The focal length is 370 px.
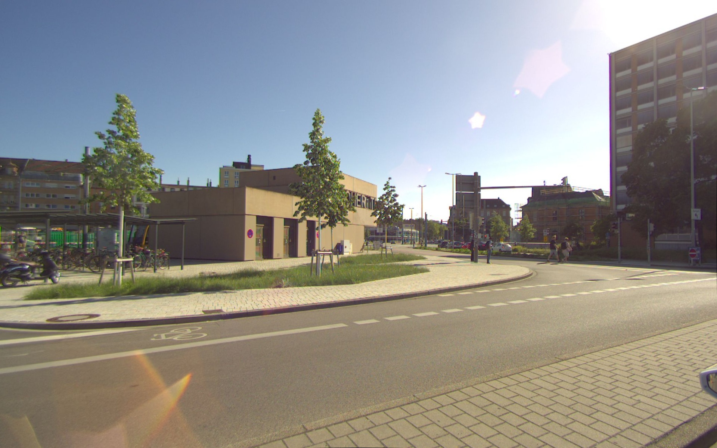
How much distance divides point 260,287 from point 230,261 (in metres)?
11.3

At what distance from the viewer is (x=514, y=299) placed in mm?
8657

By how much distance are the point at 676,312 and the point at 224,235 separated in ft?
73.6

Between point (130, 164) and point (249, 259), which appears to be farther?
point (249, 259)

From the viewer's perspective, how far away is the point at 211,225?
79.6 ft

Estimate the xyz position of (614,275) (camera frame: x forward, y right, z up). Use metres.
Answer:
(14.33, 9.87, -1.83)

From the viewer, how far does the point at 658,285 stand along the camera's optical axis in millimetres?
11216

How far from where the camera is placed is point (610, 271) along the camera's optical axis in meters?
16.0

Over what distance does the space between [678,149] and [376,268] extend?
143 feet

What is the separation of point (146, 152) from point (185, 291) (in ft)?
14.2

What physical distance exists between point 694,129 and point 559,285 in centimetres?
5048

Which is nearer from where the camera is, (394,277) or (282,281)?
(282,281)

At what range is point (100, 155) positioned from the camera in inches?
434

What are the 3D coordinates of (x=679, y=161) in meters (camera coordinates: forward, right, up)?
(40.94, 35.48, 7.00)

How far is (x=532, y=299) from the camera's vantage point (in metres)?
8.53

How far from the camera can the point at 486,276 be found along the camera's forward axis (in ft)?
42.9

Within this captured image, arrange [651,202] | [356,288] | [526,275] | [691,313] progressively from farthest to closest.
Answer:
[651,202]
[526,275]
[356,288]
[691,313]

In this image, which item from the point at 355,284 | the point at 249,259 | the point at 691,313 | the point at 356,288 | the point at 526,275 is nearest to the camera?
the point at 691,313

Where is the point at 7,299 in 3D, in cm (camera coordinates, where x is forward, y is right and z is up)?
(909, -875, -173)

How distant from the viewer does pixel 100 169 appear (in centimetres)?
1038

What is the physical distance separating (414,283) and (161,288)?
24.3 ft

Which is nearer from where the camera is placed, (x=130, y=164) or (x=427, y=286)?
(x=427, y=286)

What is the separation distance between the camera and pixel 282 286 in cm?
1083
